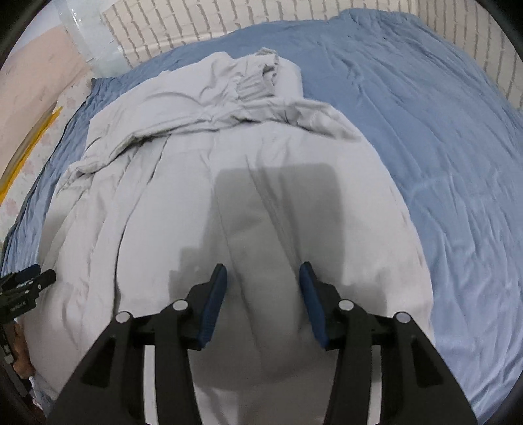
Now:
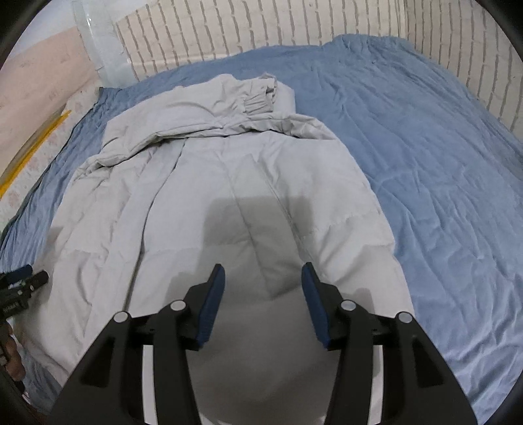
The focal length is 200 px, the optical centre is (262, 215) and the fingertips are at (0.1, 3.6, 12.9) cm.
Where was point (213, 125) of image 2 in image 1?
[200, 117]
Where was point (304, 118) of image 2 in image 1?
[315, 104]
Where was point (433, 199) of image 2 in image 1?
[469, 214]
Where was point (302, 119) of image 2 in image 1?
[312, 106]
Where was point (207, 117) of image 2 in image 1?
[193, 108]
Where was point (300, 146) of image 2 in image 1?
[311, 145]
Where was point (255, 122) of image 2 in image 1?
[251, 110]
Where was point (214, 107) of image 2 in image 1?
[201, 96]
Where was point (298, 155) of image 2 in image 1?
[311, 160]
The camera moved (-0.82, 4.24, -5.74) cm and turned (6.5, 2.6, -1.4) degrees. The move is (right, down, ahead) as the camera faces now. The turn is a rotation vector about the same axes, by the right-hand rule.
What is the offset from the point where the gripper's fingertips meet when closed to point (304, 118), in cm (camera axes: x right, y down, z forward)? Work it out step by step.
Match in image 1: (315, 104)
Lens distortion: large, but it has little effect on this depth
With the camera's turn undone = (315, 104) rotated by (-6.5, -2.6, 1.4) degrees = (305, 134)
Shift in y = 134 − 118 = 16 px
Pixels from centre = 134 − 215 = -81 px
Depth = (focal length × move down − pixels from centre × move ahead) / shift = (200 × 4.24 − (-81) × (-5.74)) / 16 = (848 − 464.94) / 16 = 383.06 / 16 = 23.9 cm
Right of the camera ≈ 5.7 cm
Down from the camera ≈ -12.9 cm
From the fingertips = (right, down, depth) − fingertips = (5.7, -12.9, 23.9) − (0.1, 3.6, 12.9) = (5.6, -16.5, 11.0) cm
Would closing now pinch that exact spot? no
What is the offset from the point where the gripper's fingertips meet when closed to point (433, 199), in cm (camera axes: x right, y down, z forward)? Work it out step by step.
Match in image 1: (469, 214)
Lens distortion: too large to triangulate
Depth by eye ≈ 19.5 cm
Right of the camera ≈ 23.2 cm
Down from the camera ≈ -2.2 cm
From the fingertips = (right, down, depth) − fingertips = (23.2, -2.2, 19.5) − (0.1, 3.6, 12.9) = (23.1, -5.8, 6.6) cm
Would closing now pinch that exact spot? no
